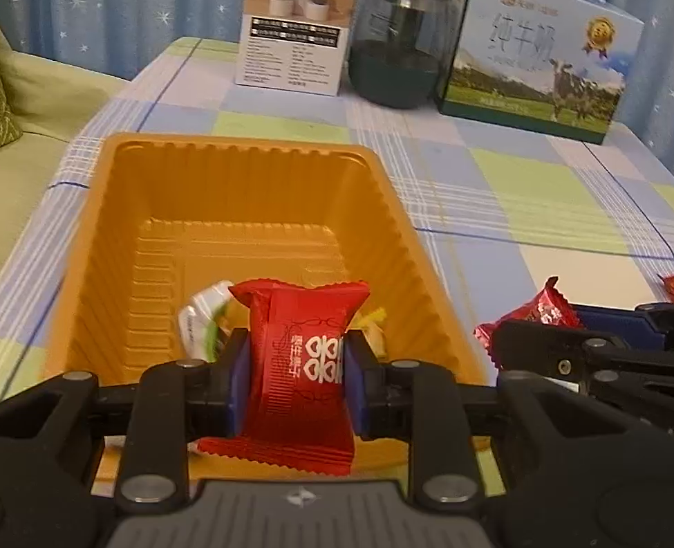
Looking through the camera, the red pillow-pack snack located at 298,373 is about 14.1 cm away.
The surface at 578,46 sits 59.4 cm from the camera.
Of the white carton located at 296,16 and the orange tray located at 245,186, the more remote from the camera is the white carton.
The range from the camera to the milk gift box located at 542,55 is 60.2 cm.
